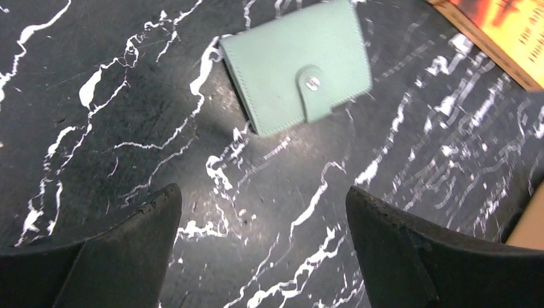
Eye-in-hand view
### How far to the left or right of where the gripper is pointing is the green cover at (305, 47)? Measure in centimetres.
I'd say 3.0 centimetres to the right.

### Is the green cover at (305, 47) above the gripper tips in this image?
Yes.

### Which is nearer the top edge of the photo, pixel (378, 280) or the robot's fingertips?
The robot's fingertips are nearer the top of the photo than pixel (378, 280).

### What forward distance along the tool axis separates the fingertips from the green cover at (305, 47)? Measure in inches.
It's 4.4 inches.

